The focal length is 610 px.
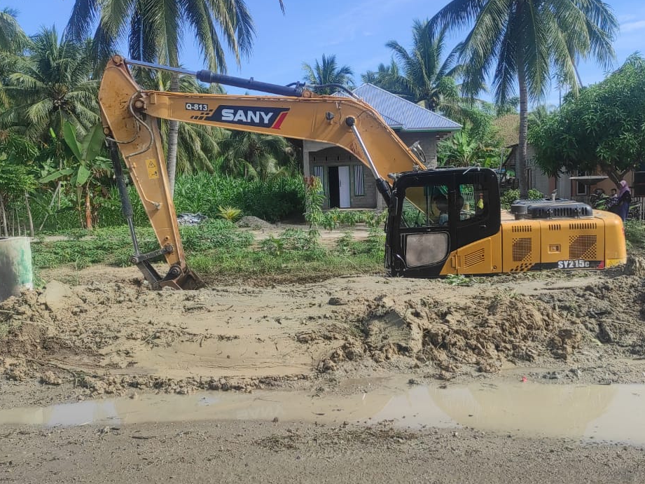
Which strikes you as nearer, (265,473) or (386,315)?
(265,473)

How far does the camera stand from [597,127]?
17.8 m

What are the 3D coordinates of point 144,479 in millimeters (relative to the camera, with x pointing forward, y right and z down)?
(3768, -1070, 1438)

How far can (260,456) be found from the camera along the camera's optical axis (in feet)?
13.2

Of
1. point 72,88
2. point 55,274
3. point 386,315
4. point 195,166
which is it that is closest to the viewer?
point 386,315

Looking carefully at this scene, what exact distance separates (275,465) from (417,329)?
2495mm

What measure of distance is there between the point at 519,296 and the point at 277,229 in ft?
47.8

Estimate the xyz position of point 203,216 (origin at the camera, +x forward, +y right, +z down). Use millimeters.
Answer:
(23681, -4523, -990)

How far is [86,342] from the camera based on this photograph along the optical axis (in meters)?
6.47

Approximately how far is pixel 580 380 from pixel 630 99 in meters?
15.2

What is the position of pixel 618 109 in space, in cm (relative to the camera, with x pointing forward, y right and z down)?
(1749, 886, -396)

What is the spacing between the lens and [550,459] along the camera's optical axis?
3.78 meters

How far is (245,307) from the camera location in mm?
7488

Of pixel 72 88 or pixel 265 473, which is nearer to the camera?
pixel 265 473

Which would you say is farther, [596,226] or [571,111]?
[571,111]

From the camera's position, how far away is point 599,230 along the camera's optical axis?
26.5 feet

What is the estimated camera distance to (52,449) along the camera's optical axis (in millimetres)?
4337

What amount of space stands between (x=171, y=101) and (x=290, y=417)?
5319mm

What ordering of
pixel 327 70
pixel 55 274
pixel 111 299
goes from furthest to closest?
1. pixel 327 70
2. pixel 55 274
3. pixel 111 299

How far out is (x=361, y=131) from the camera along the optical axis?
8.33 metres

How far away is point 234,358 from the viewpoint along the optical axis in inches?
233

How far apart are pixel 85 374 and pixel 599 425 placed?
177 inches

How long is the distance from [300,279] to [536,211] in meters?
4.53
